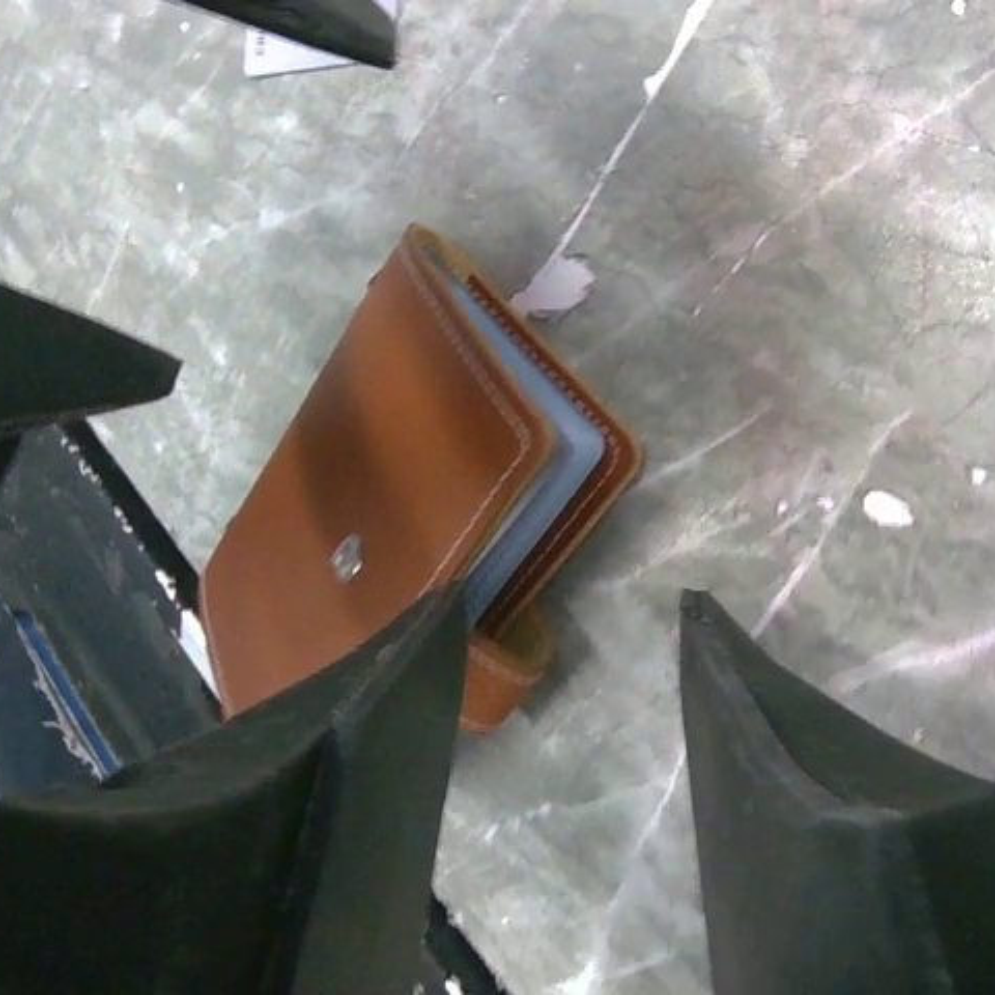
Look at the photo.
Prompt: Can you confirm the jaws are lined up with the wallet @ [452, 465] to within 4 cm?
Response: yep

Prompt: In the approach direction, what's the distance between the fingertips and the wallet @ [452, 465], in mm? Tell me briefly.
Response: The remaining forward travel before the fingers are even with the wallet @ [452, 465] is 23 mm.

